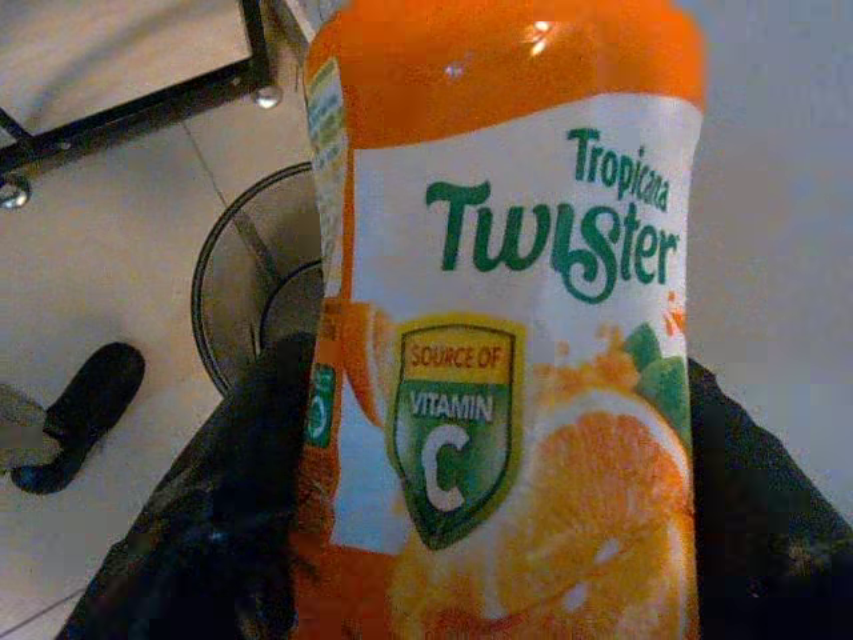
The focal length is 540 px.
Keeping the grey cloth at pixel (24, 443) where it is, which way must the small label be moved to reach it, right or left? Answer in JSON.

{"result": "left"}

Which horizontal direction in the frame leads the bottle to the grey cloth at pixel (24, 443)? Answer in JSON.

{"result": "left"}

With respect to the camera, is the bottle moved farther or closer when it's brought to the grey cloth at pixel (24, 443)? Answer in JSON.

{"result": "farther"}

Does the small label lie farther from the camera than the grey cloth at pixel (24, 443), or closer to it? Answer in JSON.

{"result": "closer"}

